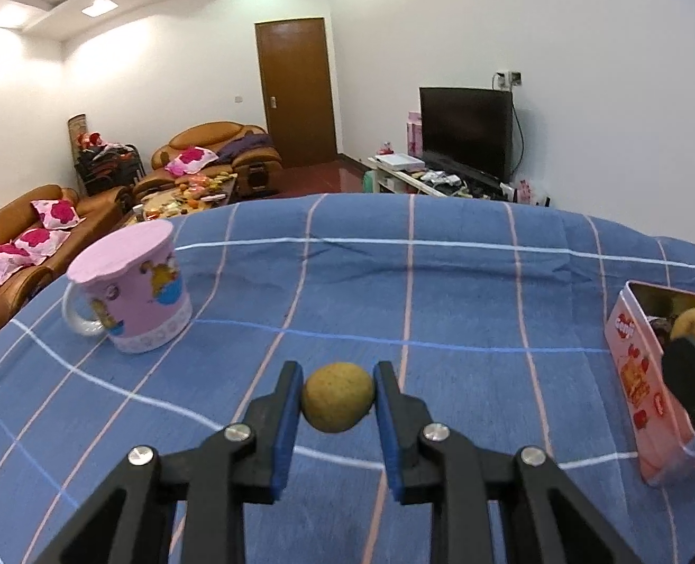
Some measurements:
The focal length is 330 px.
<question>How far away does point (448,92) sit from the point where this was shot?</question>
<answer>1489 millimetres</answer>
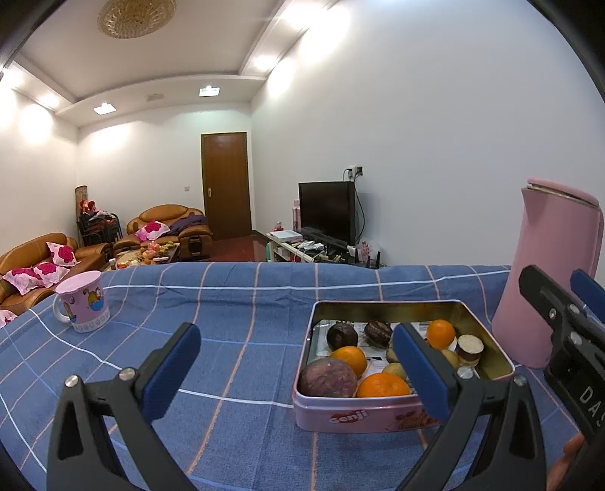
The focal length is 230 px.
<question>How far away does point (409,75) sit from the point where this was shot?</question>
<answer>910 millimetres</answer>
